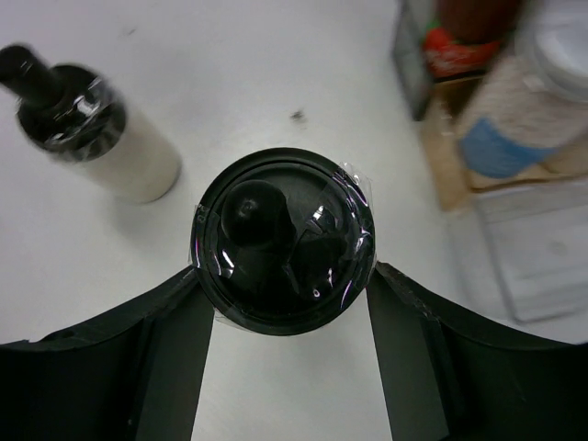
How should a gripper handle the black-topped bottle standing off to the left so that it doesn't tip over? Grip it gently but firmly around its pale body and lift it straight up.
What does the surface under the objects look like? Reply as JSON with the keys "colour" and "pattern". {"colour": "pale grey or white", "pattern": "plain"}
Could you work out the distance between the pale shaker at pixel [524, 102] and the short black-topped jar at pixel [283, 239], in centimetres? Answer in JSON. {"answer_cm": 14.8}
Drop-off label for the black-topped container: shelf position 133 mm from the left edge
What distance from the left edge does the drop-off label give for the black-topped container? The label gives 133 mm from the left edge.
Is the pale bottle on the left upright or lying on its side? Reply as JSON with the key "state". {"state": "upright"}
